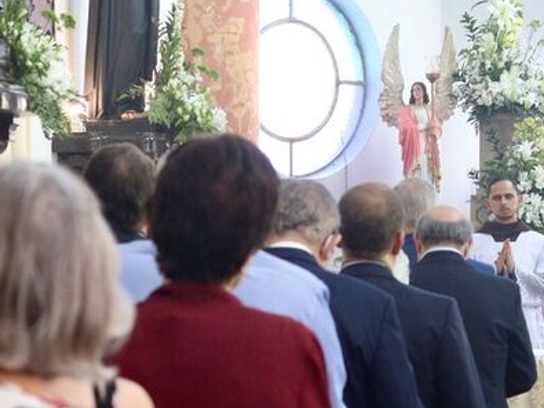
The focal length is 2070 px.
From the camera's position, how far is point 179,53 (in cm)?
1182

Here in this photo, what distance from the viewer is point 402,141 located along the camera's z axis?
19.1 meters

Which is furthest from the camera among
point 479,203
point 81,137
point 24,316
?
point 479,203

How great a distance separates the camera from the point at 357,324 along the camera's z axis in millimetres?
4917

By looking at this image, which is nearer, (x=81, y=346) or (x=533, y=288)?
(x=81, y=346)

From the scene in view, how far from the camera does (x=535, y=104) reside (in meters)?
18.1

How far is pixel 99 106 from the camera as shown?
1220cm

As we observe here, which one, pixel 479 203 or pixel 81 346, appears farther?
pixel 479 203

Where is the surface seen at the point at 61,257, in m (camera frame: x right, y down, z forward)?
(-0.26, 0.07, 2.59)

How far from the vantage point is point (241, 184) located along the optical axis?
3.79m

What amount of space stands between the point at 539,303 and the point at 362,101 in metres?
8.88

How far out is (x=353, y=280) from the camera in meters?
5.02

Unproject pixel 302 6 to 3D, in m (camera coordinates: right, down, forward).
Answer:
(0.30, -1.96, 20.52)

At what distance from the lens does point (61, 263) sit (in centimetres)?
258

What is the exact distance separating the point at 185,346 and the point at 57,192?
112 centimetres

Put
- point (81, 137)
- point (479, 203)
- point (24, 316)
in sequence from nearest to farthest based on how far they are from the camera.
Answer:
point (24, 316) < point (81, 137) < point (479, 203)

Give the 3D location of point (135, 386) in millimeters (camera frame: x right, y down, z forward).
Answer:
(-188, 252, 2862)

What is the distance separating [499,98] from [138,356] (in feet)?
47.6

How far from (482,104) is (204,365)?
14.6 m

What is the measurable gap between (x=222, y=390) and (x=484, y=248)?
343 inches

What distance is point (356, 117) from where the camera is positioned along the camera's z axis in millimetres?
20747

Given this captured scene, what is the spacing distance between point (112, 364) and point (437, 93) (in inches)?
619

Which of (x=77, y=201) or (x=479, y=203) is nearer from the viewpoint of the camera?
(x=77, y=201)
